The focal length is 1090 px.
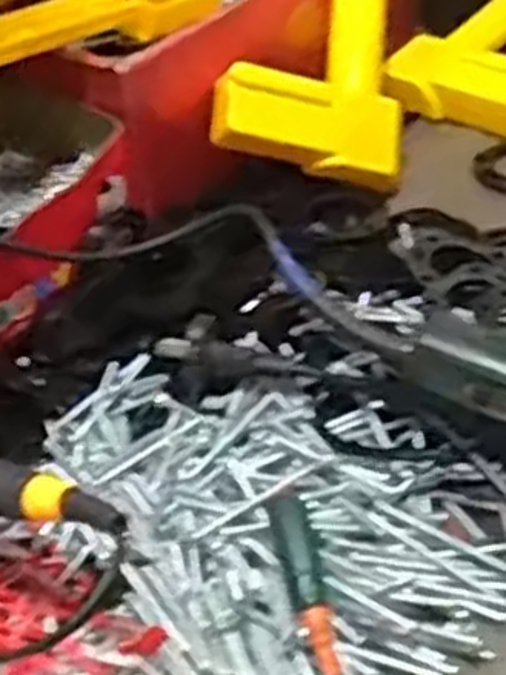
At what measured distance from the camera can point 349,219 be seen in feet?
2.094

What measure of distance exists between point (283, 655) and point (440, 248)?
24.6cm

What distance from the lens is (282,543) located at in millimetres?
434

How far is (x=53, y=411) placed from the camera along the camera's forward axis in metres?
0.513

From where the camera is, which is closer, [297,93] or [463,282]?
[463,282]

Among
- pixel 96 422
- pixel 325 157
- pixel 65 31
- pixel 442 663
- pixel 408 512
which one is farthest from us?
pixel 325 157

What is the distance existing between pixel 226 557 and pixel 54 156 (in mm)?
315

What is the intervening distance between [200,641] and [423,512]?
108 millimetres

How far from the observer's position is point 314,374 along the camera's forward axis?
0.479m

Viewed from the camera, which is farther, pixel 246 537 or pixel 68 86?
pixel 68 86

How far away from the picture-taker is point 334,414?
0.489m

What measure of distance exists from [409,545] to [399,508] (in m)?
0.018

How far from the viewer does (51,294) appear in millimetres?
557

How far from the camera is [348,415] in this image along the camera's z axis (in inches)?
18.99

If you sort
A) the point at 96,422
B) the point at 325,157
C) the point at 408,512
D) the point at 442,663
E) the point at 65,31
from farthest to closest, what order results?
1. the point at 325,157
2. the point at 65,31
3. the point at 96,422
4. the point at 408,512
5. the point at 442,663

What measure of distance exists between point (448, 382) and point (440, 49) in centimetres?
32.9

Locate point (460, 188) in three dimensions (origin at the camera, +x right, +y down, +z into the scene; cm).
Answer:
(12.9, -9.3, 68.9)

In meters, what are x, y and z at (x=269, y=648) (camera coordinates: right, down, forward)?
(0.006, 0.118, 0.420)

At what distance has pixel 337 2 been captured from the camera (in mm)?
671

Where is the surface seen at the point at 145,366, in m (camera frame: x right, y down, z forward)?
(-0.052, 0.014, 0.528)

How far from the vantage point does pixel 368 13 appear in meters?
0.674

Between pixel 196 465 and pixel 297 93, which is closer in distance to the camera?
pixel 196 465

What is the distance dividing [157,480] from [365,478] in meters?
0.088
